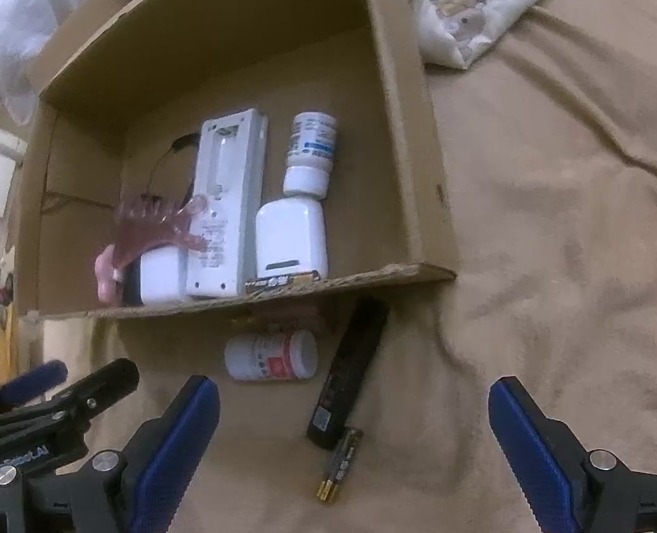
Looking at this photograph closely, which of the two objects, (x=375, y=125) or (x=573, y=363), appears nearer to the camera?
(x=573, y=363)

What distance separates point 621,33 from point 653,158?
0.316 feet

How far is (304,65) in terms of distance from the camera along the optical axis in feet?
0.792

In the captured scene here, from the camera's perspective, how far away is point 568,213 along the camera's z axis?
165mm

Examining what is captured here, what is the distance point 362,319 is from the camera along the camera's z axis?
0.639ft

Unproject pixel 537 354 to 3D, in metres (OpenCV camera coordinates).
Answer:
(0.094, 0.040, 0.155)

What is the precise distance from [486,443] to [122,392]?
180mm

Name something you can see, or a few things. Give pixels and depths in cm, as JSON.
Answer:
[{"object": "pill bottle", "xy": [270, 357], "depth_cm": 19.6}, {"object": "bed", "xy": [643, 218], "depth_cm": 14.5}, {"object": "cardboard box", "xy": [397, 92], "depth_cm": 10.8}]

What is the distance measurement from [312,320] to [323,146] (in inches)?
3.71

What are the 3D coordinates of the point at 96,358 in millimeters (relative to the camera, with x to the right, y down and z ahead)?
(-205, 78, 291)

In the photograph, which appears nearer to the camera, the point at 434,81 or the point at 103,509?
the point at 103,509

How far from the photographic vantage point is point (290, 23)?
218 millimetres

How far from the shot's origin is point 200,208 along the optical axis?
0.772 feet

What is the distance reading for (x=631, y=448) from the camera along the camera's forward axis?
12.1 centimetres

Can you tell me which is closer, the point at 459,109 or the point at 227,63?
the point at 459,109

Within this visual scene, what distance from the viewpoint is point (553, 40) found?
18.6 centimetres

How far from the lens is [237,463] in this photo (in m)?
0.207
